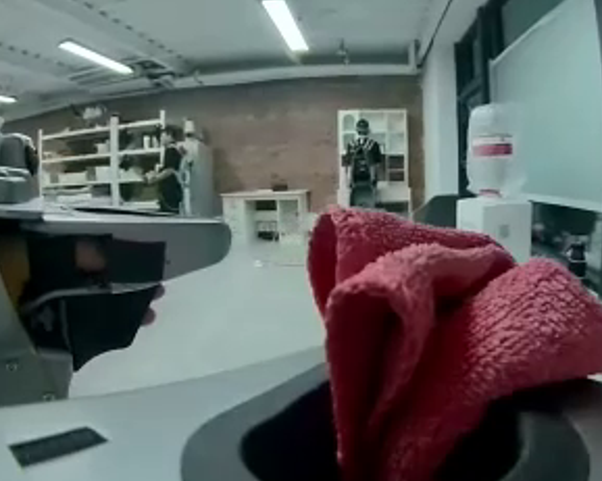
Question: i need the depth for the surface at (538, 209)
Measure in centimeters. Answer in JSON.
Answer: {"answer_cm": 188.6}

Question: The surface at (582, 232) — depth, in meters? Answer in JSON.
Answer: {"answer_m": 1.369}

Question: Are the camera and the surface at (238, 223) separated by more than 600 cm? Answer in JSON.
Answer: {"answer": false}

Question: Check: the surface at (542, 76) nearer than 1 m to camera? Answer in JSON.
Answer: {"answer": false}

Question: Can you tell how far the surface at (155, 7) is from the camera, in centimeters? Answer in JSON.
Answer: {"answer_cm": 280.5}

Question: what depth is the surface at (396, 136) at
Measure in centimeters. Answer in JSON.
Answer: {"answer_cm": 400.3}

